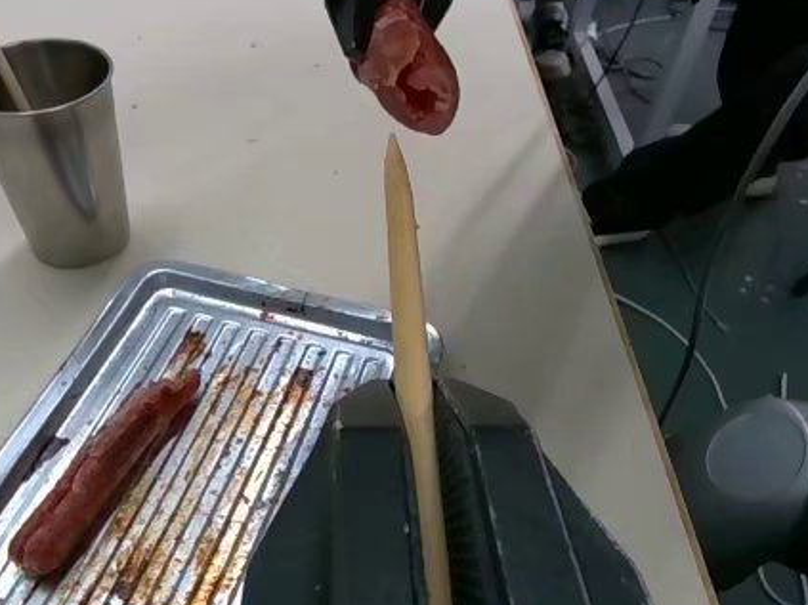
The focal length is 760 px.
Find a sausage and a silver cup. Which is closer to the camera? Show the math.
Sausage: pixel (136, 430), depth ≈ 27.1 cm
Silver cup: pixel (56, 153), depth ≈ 30.8 cm
Depths: 27.1 < 30.8
Answer: sausage
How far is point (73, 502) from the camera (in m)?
0.250
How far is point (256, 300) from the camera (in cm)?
33.4
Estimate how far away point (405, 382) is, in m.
0.094
